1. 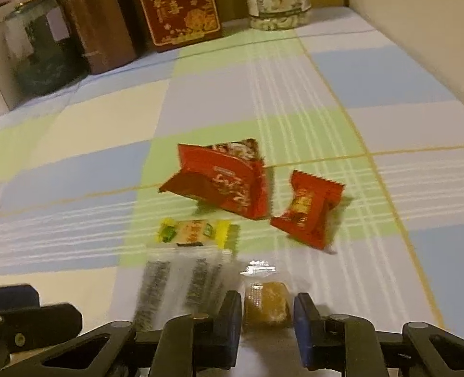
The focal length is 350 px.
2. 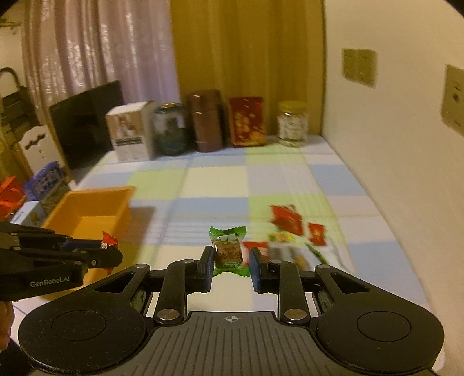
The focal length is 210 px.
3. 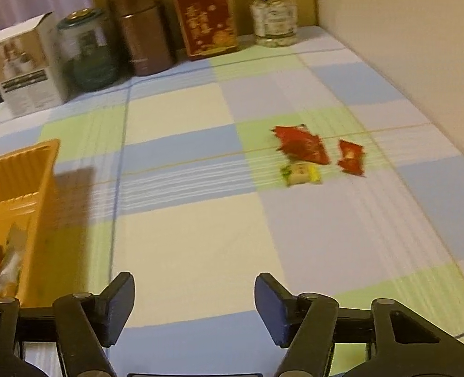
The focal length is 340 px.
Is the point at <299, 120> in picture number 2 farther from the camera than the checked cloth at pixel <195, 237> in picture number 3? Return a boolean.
true
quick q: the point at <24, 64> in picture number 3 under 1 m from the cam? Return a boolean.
true
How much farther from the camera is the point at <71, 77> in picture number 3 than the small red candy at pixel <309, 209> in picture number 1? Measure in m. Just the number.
0.461
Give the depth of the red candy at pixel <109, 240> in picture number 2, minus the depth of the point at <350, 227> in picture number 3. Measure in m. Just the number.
-0.145
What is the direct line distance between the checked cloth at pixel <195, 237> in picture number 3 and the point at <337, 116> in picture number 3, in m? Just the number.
0.285
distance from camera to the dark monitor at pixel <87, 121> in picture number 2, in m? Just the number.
0.789
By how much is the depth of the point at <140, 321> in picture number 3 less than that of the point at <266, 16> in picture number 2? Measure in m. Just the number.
0.205
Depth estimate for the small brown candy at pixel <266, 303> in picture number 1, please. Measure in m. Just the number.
0.159
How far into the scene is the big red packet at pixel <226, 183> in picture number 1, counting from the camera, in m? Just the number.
0.222
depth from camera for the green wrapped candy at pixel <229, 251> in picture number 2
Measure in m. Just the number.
0.136
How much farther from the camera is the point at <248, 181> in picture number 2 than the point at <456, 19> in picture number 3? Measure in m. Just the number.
0.203
